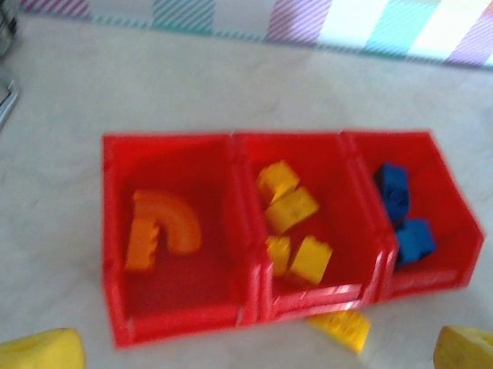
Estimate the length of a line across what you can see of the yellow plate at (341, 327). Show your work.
Real size ≈ 3.1 cm
Opposite edges: (333, 338), (349, 311)
Size in pixels = sqrt((349 - 333)^2 + (338 - 311)^2) = 31 px
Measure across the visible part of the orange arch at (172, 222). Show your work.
Real size ≈ 8.3 cm
Opposite edges: (142, 191), (198, 248)
Size in pixels = sqrt((198 - 142)^2 + (248 - 191)^2) = 80 px
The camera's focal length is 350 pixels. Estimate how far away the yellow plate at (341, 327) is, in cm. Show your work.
Depth = focal length * real size / size in pixels = 350 * 3.1 / 31 = 35.0 cm
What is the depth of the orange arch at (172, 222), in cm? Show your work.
Depth = focal length * real size / size in pixels = 350 * 8.3 / 80 = 36.3 cm
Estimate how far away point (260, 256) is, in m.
0.291
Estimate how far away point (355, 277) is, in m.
0.356
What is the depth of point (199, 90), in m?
0.470
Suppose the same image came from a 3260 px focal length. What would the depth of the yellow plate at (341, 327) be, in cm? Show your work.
Depth = focal length * real size / size in pixels = 3260 * 3.1 / 31 = 326.0 cm
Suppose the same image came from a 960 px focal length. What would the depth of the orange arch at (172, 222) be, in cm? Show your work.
Depth = focal length * real size / size in pixels = 960 * 8.3 / 80 = 99.6 cm
